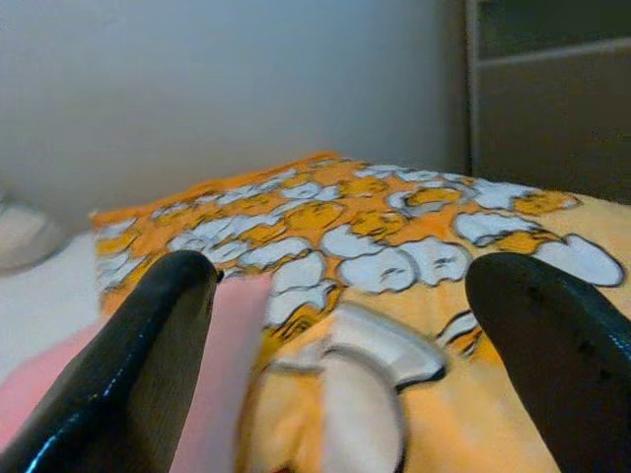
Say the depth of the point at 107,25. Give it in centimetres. ~100.2 centimetres.
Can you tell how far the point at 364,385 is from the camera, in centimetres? ~27.5 centimetres.
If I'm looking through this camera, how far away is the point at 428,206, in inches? ~29.8 inches.
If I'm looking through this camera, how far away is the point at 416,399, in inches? ~9.9 inches.
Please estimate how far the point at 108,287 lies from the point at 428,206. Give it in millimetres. ~603 millimetres.
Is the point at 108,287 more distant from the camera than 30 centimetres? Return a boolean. True
